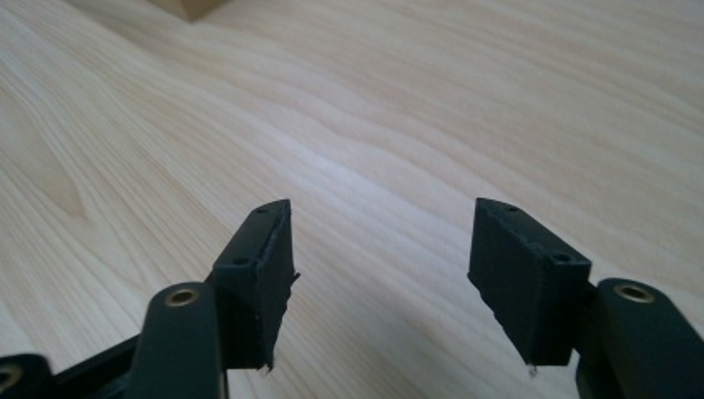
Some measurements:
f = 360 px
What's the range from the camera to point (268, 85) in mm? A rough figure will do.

200

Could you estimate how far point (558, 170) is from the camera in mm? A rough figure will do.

163

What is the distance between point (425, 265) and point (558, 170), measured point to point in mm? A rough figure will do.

78

